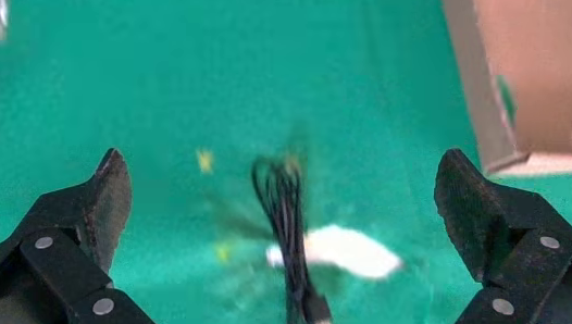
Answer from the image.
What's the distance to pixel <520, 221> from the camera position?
roughly 113 millimeters
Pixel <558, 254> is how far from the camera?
roughly 99 millimeters
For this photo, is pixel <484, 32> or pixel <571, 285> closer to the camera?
pixel <571, 285>
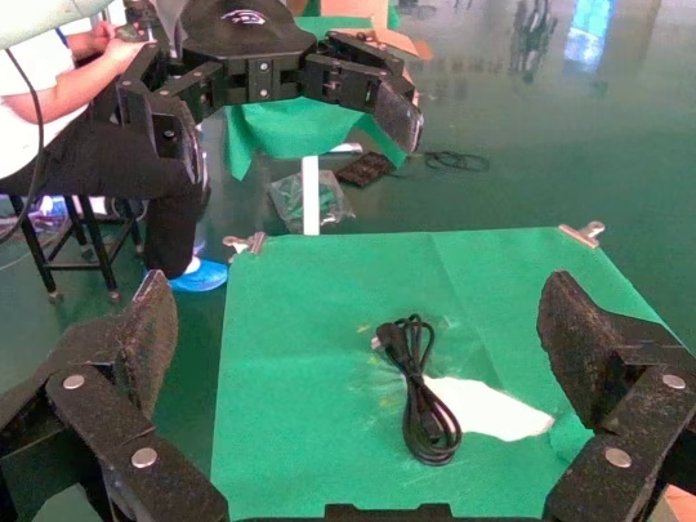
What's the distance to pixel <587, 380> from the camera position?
roughly 123 millimeters
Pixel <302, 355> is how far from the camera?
roughly 680 millimeters
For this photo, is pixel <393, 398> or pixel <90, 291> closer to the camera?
pixel <393, 398>
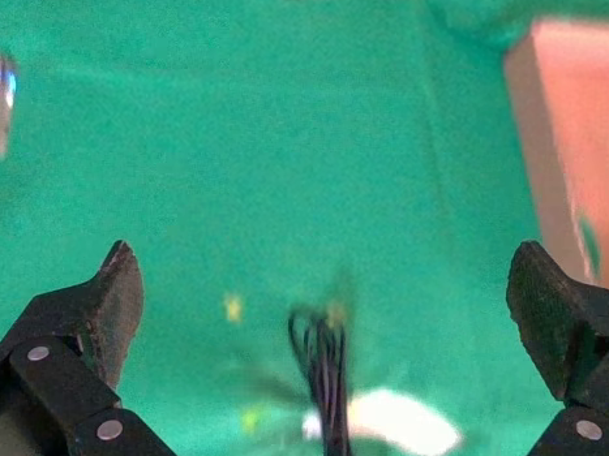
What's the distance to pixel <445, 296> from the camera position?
roughly 410 millimeters
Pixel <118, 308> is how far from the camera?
roughly 124 millimeters
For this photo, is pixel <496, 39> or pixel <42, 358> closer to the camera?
pixel <42, 358>
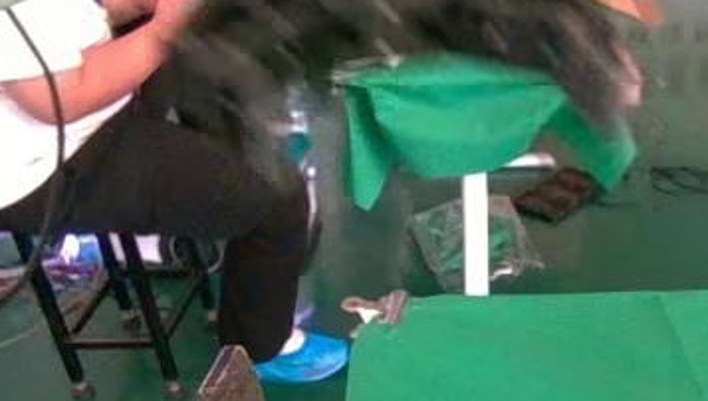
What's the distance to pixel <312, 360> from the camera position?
roughly 1786 millimeters
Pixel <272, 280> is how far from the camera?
roughly 1668 millimeters
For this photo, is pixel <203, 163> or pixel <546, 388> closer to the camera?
pixel <546, 388>
